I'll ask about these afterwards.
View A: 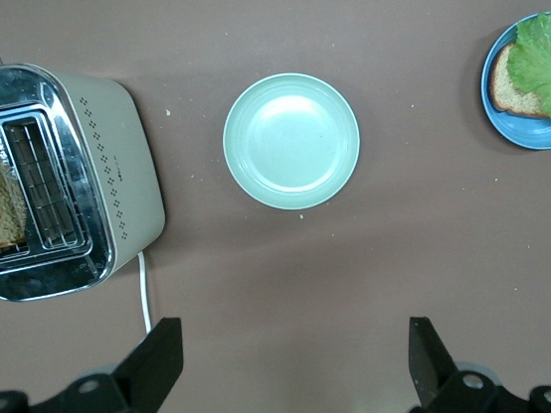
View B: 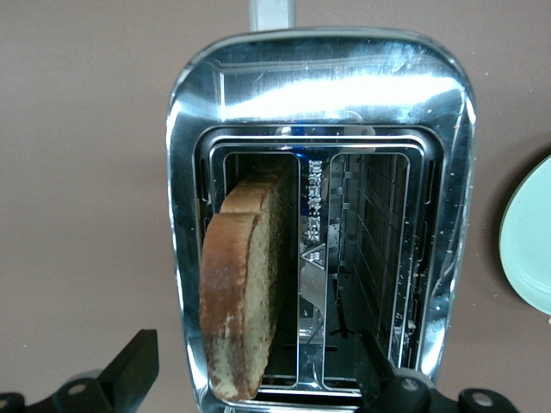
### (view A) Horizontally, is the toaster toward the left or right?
left

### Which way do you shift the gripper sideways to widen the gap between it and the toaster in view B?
left

